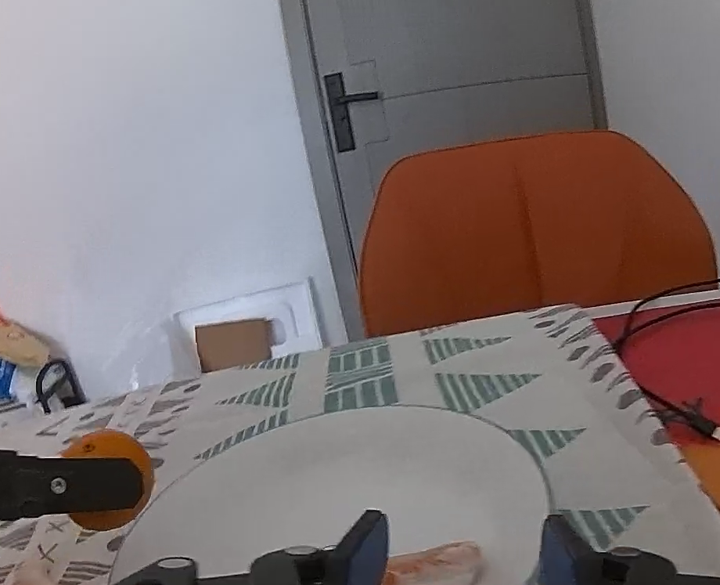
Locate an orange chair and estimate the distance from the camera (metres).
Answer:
(536, 229), 0.785 metres

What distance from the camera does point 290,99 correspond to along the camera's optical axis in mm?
1662

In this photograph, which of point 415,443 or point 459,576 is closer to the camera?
point 459,576

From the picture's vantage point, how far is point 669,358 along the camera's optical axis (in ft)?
1.30

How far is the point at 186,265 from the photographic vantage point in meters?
1.80

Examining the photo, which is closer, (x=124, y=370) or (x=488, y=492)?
(x=488, y=492)

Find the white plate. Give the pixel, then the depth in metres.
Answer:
(321, 472), 0.316 metres

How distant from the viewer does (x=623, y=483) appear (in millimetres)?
262

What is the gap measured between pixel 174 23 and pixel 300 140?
569 millimetres

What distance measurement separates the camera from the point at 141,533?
0.864 feet

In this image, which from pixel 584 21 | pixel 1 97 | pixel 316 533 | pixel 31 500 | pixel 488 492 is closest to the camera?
pixel 31 500

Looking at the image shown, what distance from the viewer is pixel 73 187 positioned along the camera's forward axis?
1753 millimetres

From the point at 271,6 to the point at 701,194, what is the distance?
1.28 metres

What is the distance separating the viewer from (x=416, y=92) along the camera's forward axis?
64.32 inches

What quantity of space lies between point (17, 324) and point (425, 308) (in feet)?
5.78

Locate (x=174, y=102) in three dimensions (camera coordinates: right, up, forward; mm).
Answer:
(-583, 590, 1675)

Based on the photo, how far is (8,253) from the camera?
71.30 inches

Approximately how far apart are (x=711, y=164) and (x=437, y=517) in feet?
3.65

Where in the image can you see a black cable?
(703, 424)

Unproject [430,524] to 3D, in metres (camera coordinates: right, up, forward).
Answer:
(0.032, -0.111, 0.264)
